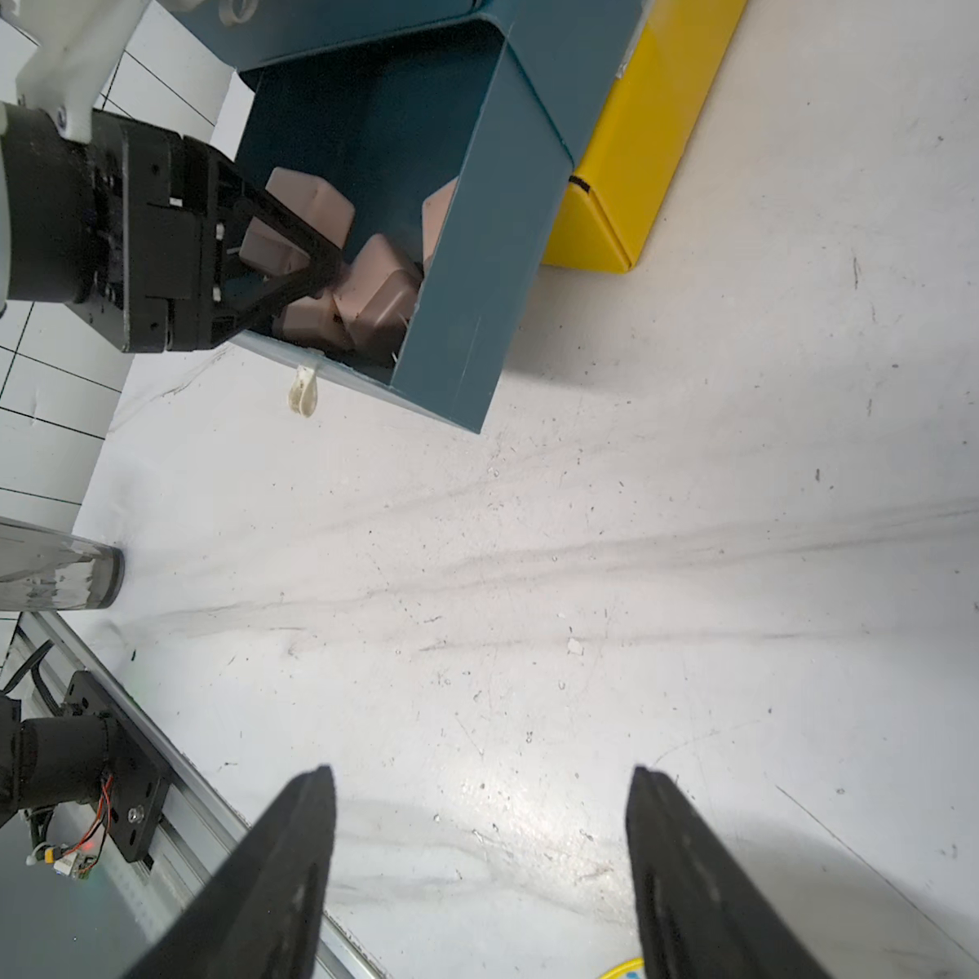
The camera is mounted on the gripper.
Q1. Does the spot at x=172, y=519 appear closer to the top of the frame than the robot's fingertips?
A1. Yes.

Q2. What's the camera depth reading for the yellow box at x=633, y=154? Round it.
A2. Around 26 centimetres.

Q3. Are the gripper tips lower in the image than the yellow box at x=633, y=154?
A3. Yes.

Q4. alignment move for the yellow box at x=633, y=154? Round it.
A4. 7 centimetres right and 10 centimetres up.

